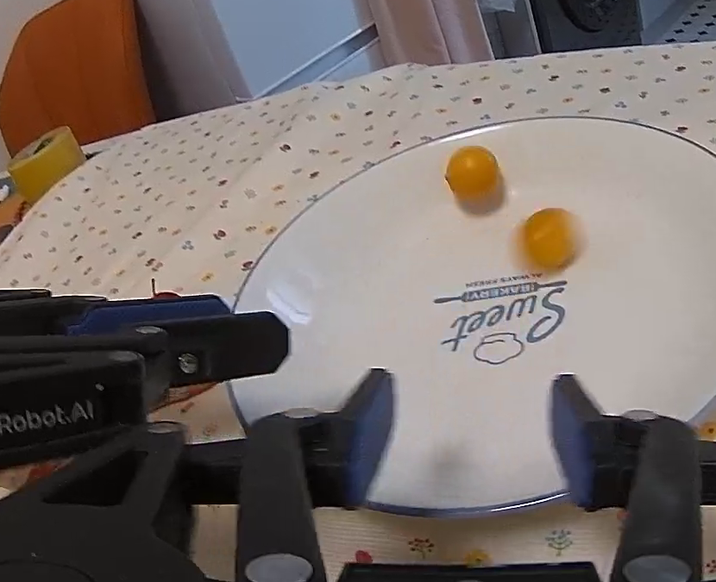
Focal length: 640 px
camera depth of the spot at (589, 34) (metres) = 1.690
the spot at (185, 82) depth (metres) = 1.146
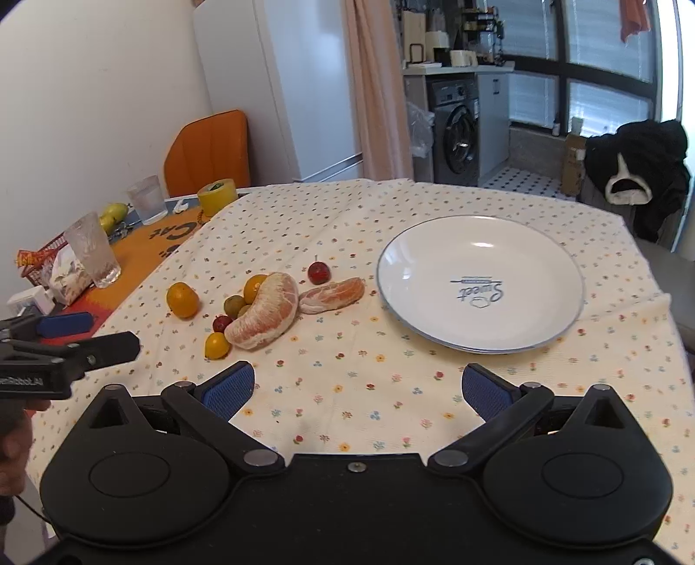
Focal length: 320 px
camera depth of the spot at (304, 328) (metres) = 0.318
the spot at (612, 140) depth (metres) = 0.790
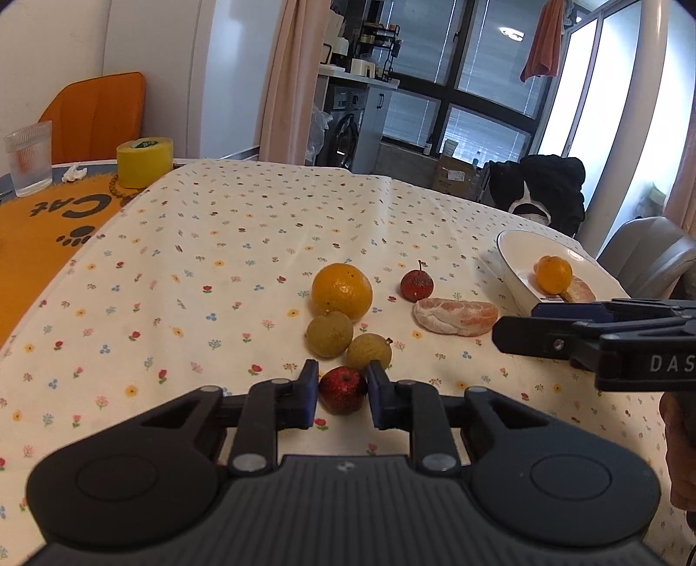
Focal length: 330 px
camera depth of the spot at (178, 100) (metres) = 0.703
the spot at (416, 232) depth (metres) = 0.355
